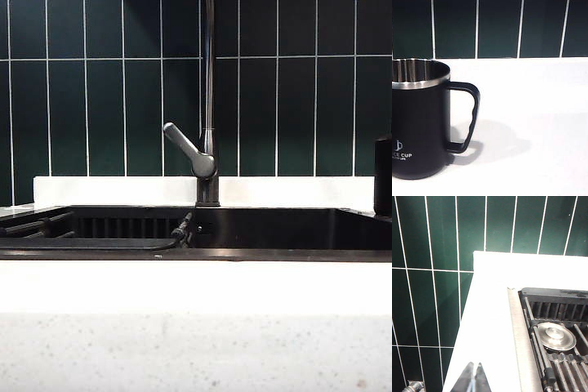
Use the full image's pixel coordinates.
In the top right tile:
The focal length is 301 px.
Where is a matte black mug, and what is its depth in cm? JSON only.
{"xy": [412, 120], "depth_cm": 29.1}
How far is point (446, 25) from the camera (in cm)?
53.0
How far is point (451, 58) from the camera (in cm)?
55.4
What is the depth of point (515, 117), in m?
0.457
